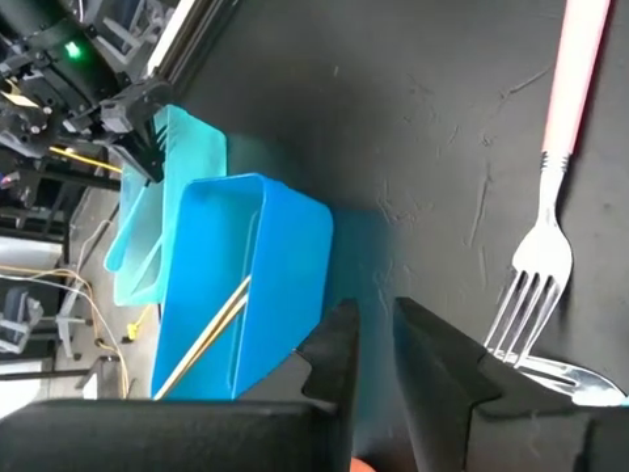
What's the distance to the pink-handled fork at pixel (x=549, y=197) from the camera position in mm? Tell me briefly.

Roughly 186 mm from the viewpoint.

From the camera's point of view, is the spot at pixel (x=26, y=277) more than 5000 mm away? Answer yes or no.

No

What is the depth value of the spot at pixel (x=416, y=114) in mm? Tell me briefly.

I'd estimate 262 mm.

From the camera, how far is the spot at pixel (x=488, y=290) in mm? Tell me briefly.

About 209 mm.

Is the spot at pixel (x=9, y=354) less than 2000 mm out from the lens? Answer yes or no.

No

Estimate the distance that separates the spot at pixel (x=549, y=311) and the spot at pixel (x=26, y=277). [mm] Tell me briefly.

They're about 4403 mm apart.

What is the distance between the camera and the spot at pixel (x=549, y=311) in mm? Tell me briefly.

I'd estimate 185 mm.

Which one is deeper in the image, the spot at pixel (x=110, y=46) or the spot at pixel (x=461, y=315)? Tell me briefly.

The spot at pixel (x=110, y=46), it's more distant.

